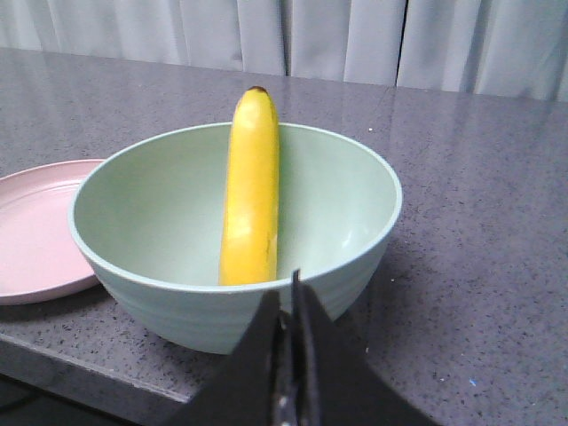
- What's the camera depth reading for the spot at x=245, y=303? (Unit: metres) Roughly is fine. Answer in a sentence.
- It's 0.20 metres away.
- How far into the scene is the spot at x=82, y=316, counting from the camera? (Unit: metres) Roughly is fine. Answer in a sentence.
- I'd say 0.31 metres.
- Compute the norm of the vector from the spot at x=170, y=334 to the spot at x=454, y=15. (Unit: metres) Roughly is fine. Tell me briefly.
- About 0.63 metres apart.
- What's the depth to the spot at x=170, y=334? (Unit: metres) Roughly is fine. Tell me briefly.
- Roughly 0.22 metres from the viewpoint.
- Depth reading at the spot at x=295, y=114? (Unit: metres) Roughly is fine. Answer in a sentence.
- The spot at x=295, y=114 sits about 0.62 metres away.
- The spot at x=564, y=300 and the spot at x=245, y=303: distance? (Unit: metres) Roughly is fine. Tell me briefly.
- Looks like 0.25 metres.
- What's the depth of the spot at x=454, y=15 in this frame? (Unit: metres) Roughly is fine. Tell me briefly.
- Close to 0.65 metres.
